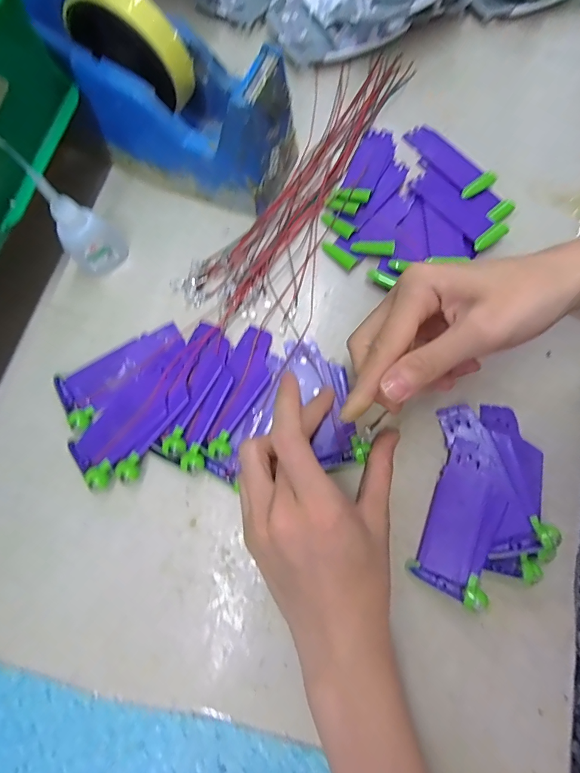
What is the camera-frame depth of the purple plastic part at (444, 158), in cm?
32.4
